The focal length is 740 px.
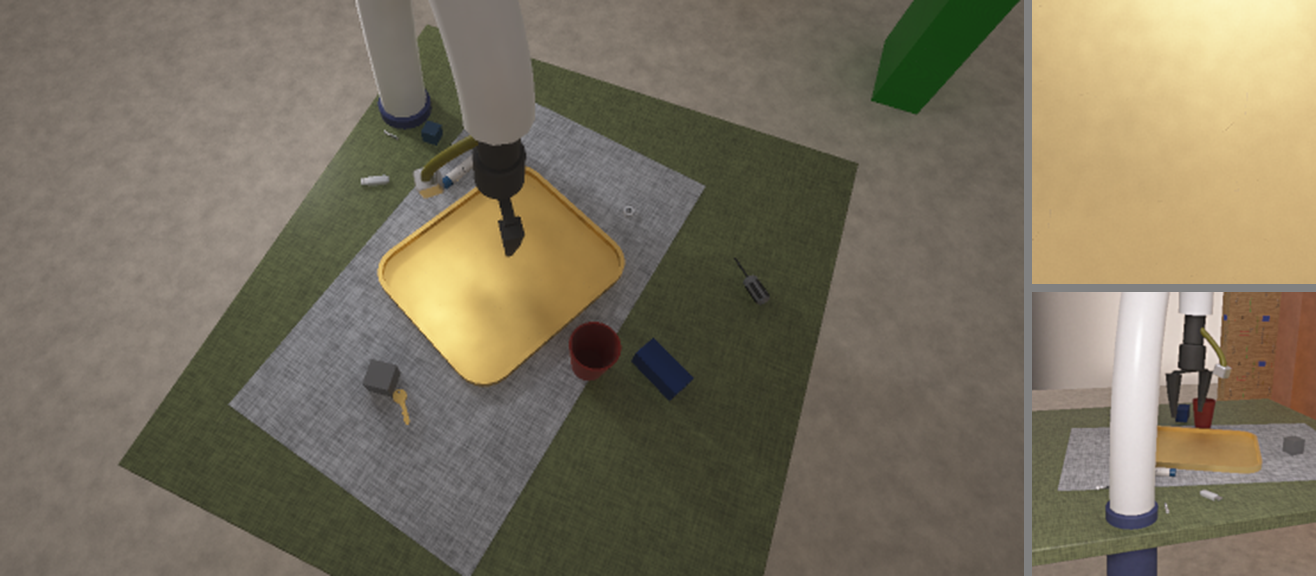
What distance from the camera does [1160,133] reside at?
0.198 metres

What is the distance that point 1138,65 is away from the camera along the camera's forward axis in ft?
0.631

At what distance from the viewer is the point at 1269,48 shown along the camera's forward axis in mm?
196

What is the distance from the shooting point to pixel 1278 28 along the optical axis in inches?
7.65
